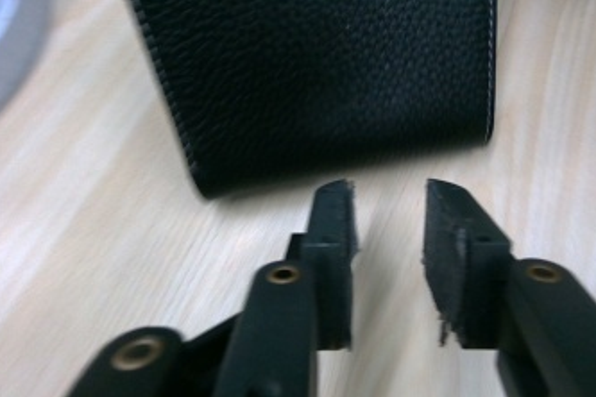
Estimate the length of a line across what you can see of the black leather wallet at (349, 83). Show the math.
Physical span ≈ 11.2 cm
Endpoints: (161, 83), (493, 83)
Apparent span = 493 − 161 = 332 px
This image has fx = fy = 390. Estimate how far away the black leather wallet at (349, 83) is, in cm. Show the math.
Distance = focal length × physical span / apparent span = 390 × 11.2 / 332 = 13.2 cm
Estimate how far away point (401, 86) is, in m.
0.134
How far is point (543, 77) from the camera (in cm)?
15.3
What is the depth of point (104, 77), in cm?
15.9
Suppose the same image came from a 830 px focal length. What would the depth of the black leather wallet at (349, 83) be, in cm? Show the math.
Distance = focal length × physical span / apparent span = 830 × 11.2 / 332 = 28.0 cm
